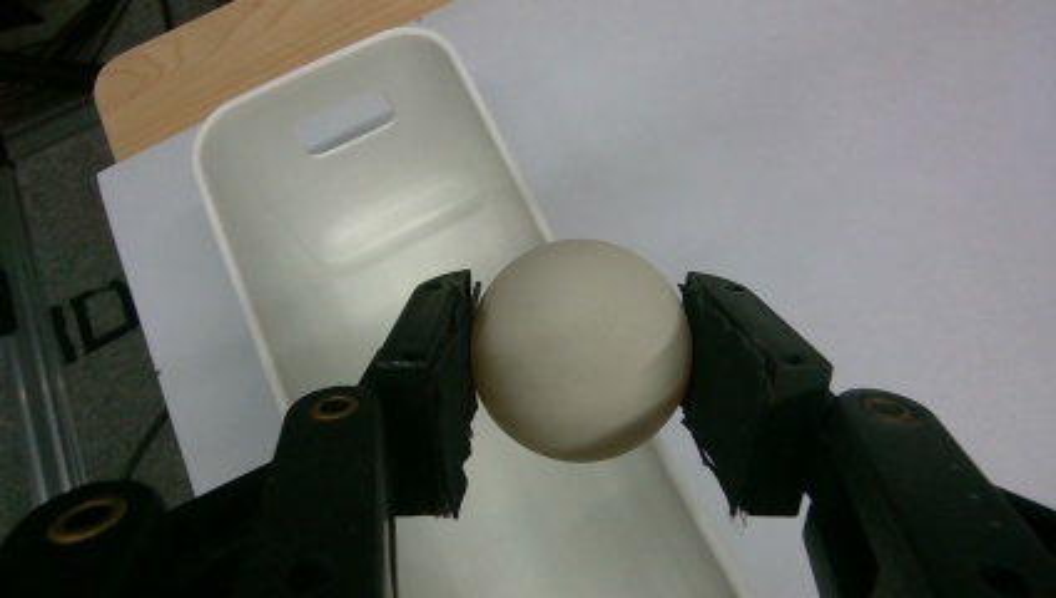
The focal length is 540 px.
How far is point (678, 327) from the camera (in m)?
0.095
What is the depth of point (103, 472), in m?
0.955
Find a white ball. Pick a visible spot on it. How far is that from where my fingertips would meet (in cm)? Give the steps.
Where the fingertips would meet: pixel (574, 335), depth ≈ 11.4 cm
White ball: pixel (581, 327), depth ≈ 9.2 cm
Ahead = object depth - fingertip depth = 9.2 - 11.4 = -2.2 cm
Right of the fingertips ≈ 0.0 cm
Down from the fingertips ≈ -0.3 cm
Straight-line distance = √(ahead² + right² + down²) = √((-2.2)² + 0.0² + (-0.3)²) = 2.2 cm
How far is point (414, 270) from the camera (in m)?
0.267
